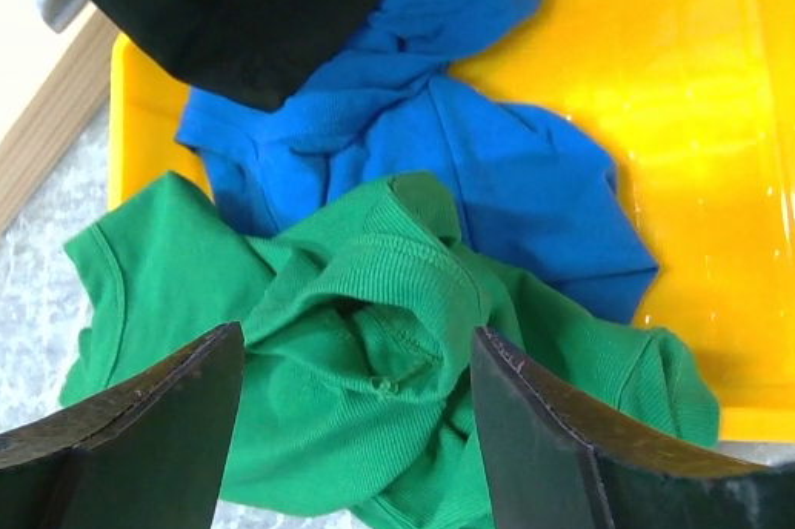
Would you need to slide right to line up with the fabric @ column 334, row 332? No
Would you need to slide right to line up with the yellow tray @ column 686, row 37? Yes
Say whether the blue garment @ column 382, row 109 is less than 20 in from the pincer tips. Yes
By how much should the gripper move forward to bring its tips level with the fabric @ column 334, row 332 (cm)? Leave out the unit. 5
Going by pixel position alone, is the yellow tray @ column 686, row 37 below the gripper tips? No
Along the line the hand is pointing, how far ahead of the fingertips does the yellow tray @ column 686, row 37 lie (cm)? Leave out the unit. 19
